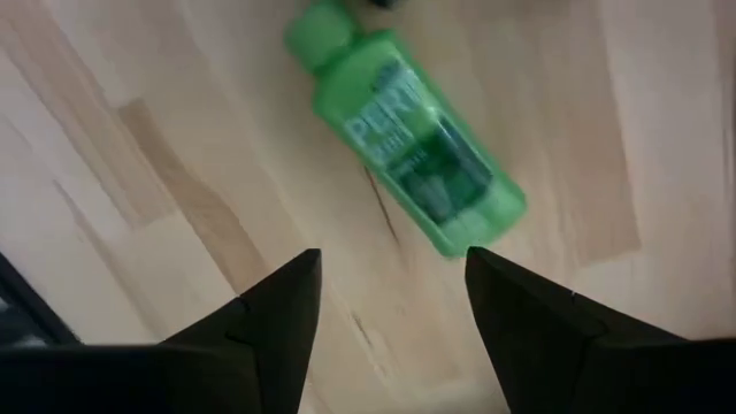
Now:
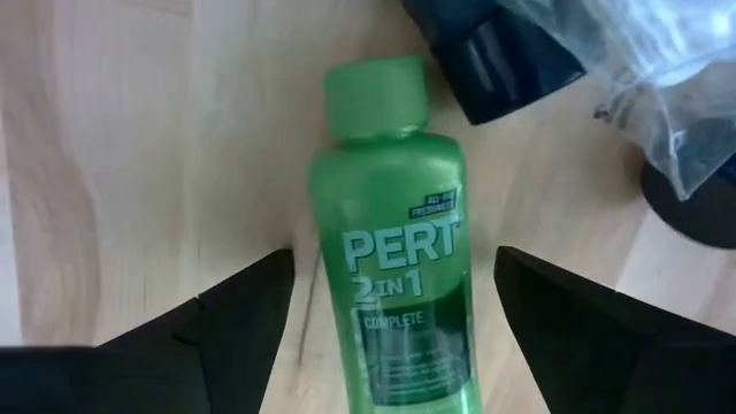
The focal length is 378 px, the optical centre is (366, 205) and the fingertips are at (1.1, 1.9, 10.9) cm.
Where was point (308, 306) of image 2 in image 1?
[377, 198]
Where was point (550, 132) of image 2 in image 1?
out of view
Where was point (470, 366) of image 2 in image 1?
[484, 163]
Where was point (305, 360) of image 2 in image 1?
[399, 236]
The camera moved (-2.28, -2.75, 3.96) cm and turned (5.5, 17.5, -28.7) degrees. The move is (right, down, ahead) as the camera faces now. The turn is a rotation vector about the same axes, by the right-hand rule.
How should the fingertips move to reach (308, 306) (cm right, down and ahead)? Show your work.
In image 1: (377, 198)
Lens distortion: small
Corrected for the turn = (377, 198) rotated by (-5.5, -17.5, 28.7) degrees = (256, 211)
Shift in y = 211 - 306 = -95 px
Pixels from centre = 211 - 205 = 6 px
Depth = (focal length × move down - pixels from centre × move ahead) / shift = (378 × (-2.75) - 6 × 3.96) / (-95) = (-1039.5 - 23.76) / (-95) = -1063.26 / (-95) = 11.2 cm
Right of the camera = (x - centre x) × depth / focal length = (308 - 366) × 11.2 / 378 = -1.7 cm
Down from the camera = (y - centre y) × depth / focal length = (306 - 205) × 11.2 / 378 = 3.0 cm
From the fingertips = (right, down, depth) - fingertips = (-1.7, 3.0, 11.2) - (1.1, 1.9, 10.9) = (-2.8, 1.1, 0.3) cm
Is that point where the fingertips would close? maybe
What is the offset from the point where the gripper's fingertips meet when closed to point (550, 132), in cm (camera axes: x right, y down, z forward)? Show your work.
In image 1: out of view, so can't triangulate
Estimated depth ≈ 10.1 cm
Right of the camera = (x - centre x) × depth / focal length = (550 - 366) × 10.1 / 378 = 4.9 cm
Down from the camera = (y - centre y) × depth / focal length = (132 - 205) × 10.1 / 378 = -2.0 cm
From the fingertips = (right, down, depth) - fingertips = (4.9, -2.0, 10.1) - (1.1, 1.9, 10.9) = (3.8, -3.9, -0.8) cm
Is that point where the fingertips would close? no
